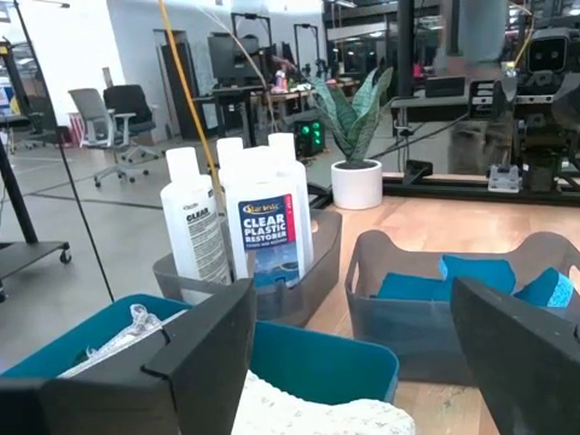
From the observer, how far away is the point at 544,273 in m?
0.32

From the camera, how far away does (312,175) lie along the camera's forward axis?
3.98 metres

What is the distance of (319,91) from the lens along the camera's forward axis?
70.2 cm

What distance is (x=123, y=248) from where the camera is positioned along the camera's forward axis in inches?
113.42

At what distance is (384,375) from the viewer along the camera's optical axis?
25.2cm

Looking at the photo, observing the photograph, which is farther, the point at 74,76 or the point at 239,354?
the point at 74,76

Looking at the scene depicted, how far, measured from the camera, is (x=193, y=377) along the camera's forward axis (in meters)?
0.07

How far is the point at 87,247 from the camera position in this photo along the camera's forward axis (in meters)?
2.98

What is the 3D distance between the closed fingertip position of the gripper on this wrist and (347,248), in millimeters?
466

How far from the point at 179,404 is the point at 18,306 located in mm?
2701

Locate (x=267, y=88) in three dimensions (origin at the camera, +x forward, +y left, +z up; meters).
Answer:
(4.246, 0.234, 1.383)

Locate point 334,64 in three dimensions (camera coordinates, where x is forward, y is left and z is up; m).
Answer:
(5.009, -0.571, 1.960)

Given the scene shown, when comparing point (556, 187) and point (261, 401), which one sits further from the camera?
point (556, 187)

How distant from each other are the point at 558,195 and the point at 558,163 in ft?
0.17

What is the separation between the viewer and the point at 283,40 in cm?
511.5

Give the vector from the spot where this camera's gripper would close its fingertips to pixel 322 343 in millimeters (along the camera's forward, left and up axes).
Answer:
(166, -6, -69)

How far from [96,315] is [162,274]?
0.06 m

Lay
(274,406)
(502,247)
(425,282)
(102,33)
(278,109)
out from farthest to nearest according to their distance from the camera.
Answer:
(102,33) > (278,109) > (502,247) > (425,282) > (274,406)

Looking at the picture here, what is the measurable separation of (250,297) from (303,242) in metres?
0.28

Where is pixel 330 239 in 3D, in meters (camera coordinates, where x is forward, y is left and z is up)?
(0.474, -0.050, -0.027)

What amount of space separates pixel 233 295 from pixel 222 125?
4.57m

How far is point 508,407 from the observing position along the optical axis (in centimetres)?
7.7

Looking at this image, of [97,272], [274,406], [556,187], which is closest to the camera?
[274,406]

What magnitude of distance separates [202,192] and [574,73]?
19.96 inches

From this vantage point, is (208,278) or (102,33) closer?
(208,278)

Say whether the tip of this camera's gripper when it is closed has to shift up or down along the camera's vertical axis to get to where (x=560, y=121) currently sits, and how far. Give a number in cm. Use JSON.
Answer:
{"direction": "up", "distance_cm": 13.7}

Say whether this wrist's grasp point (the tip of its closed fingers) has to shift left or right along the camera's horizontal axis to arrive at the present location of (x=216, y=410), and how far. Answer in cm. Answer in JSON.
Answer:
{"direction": "left", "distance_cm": 3.1}
